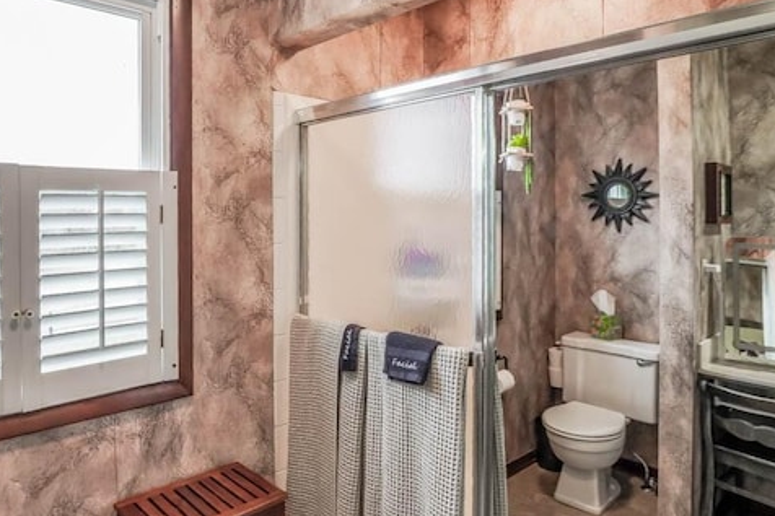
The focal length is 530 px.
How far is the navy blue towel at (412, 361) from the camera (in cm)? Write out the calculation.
Edge pixels: (384, 353), (432, 363)
Physical size ≈ 14.0 cm
Size in pixels = sqrt((432 - 384)^2 + (363 - 353)^2) = 49 px
Distance = focal length * physical size / size in pixels = 530 * 14.0 / 49 = 151.4 cm
